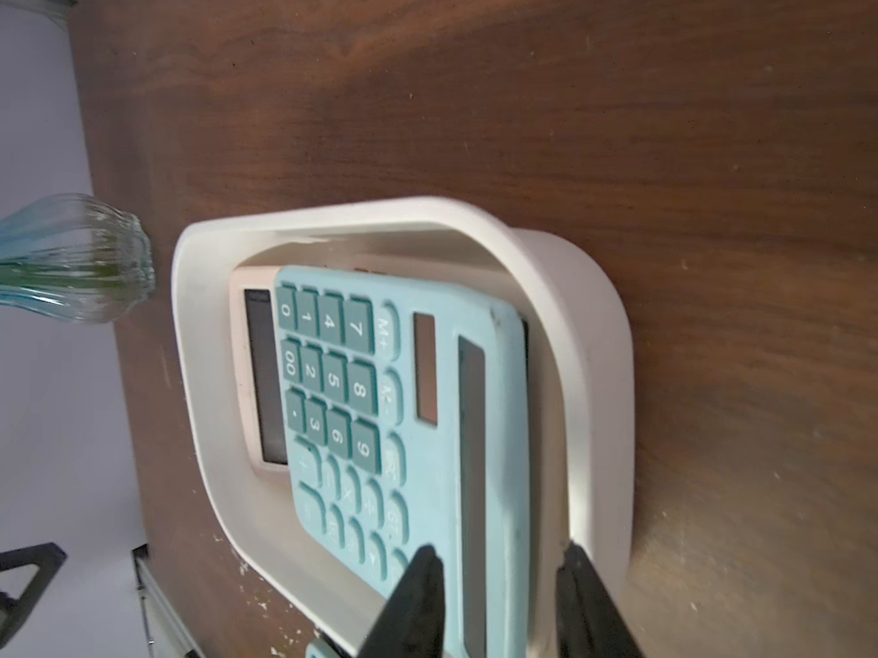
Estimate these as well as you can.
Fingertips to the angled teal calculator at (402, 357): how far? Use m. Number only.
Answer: 0.069
